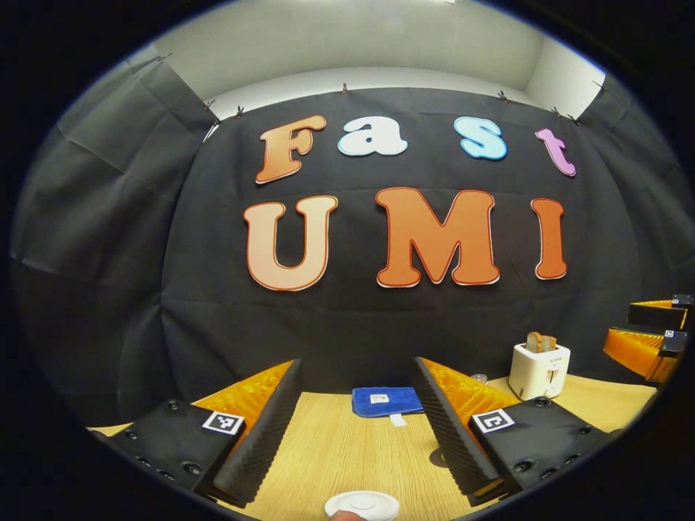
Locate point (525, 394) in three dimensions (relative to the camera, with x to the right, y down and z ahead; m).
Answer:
(0.467, 0.396, 0.368)

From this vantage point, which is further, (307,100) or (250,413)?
(307,100)

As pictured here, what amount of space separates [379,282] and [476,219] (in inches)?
14.22

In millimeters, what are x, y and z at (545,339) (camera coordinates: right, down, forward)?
(526, 236, 411)

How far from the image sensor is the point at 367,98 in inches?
29.32

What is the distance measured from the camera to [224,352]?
66.7cm

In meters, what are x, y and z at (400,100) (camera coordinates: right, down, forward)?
(0.210, -0.751, 0.721)

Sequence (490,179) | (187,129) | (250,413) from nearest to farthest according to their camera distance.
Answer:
(250,413)
(490,179)
(187,129)

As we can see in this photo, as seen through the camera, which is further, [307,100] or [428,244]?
[307,100]

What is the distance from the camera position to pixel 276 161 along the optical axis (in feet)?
2.476

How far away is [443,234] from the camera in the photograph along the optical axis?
0.627 m

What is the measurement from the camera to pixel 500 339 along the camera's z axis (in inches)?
22.01

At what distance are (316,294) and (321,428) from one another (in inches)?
17.20

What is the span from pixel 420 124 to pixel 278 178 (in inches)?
22.54

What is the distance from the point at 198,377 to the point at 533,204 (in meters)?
1.361

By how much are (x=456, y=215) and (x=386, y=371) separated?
578 mm

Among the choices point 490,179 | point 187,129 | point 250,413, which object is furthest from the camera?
point 187,129

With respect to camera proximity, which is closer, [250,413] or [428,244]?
[250,413]

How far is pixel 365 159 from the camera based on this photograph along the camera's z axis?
707mm

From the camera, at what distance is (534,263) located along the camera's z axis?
0.548 metres

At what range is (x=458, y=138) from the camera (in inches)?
25.51

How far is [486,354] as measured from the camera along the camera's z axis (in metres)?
0.569

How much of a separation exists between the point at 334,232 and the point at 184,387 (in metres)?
0.883
